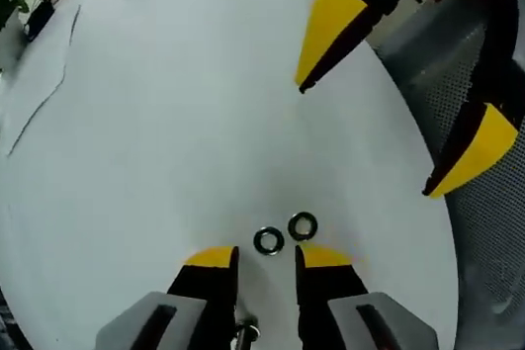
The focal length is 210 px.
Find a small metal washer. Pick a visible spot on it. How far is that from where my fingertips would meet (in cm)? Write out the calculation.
Where the fingertips would meet: pixel (259, 235), depth: about 12.4 cm
Small metal washer: pixel (267, 230), depth: about 13.0 cm
Forward = object depth - fingertip depth = 13.0 - 12.4 = 0.6 cm
Right of the fingertips: about 0.5 cm
Down from the fingertips: about -0.1 cm
Distance = sqrt(forward^2 + right^2 + down^2) = sqrt(0.6^2 + 0.5^2 + (-0.1)^2) = 0.8 cm
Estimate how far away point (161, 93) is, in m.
0.150
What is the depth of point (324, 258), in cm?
8.7
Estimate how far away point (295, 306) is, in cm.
12.0
